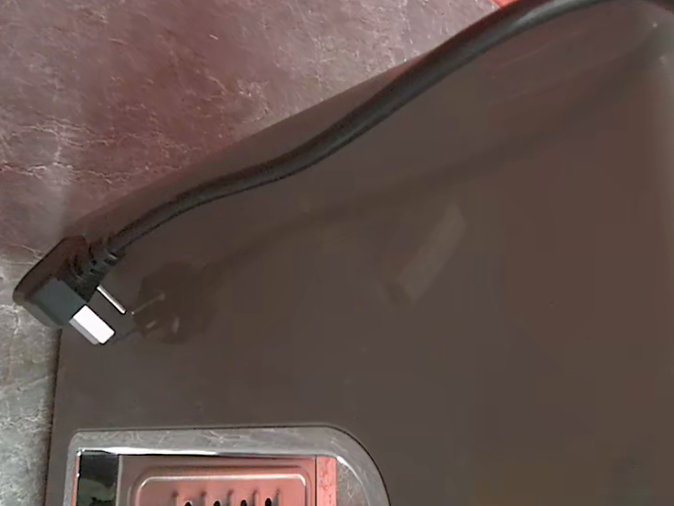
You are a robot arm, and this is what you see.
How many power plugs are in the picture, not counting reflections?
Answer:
Just one
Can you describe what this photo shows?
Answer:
A black power cord with a plug lies across a glossy dark brown surface that has a shiny-rimmed, rounded inset with a slotted panel at the bottom of the view.
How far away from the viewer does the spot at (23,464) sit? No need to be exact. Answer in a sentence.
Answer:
The depth is 0.27 meters.
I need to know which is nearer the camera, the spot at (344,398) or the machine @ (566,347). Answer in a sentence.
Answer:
The machine @ (566,347) is closest.
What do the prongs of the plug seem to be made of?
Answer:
They seem to be made of metal.
